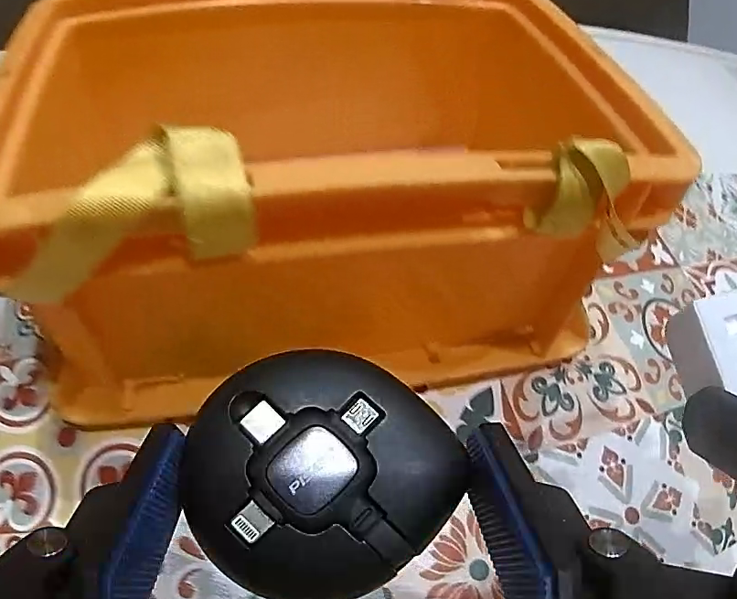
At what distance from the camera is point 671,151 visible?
209 millimetres

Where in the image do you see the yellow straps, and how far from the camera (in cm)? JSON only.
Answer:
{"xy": [187, 192], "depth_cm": 14.8}

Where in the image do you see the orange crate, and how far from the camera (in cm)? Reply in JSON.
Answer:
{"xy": [325, 182], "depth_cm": 16.3}

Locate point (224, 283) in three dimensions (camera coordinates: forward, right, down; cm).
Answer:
(19.4, -5.1, -0.6)

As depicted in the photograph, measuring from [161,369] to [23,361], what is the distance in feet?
0.31

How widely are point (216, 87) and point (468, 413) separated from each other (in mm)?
233

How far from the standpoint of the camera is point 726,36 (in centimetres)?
130.0

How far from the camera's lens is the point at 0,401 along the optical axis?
0.25 metres

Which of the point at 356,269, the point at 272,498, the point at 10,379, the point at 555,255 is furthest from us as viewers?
the point at 10,379

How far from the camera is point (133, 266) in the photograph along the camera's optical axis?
0.17 meters

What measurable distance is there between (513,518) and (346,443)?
36mm

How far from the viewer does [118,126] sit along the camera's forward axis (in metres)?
0.31

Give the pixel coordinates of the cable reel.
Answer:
(325,475)

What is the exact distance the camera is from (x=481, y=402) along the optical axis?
0.950 feet

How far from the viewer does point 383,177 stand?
167mm

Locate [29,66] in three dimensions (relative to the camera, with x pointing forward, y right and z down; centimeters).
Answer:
(20.4, -15.1, -10.6)

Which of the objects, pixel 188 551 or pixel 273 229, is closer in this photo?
pixel 273 229

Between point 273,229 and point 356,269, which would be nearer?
point 273,229

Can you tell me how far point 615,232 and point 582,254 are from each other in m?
0.04

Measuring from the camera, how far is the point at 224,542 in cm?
9.9
